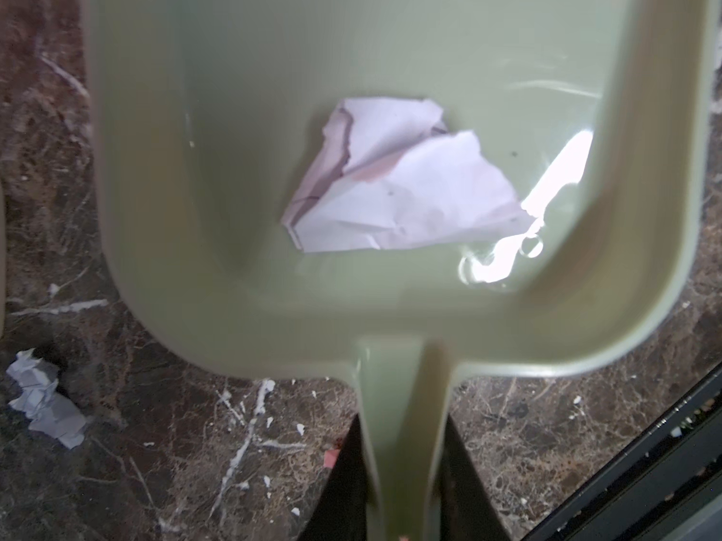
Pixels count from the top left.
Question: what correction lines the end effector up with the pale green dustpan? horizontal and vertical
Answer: right: 0.036 m, then up: 0.090 m

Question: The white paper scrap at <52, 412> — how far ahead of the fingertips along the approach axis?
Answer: approx. 0.100 m

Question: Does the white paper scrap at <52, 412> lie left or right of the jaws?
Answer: left

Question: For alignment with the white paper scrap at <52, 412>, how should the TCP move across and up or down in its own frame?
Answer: left: 0.253 m, then down: 0.120 m

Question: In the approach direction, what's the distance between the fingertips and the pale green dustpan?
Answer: approx. 0.021 m

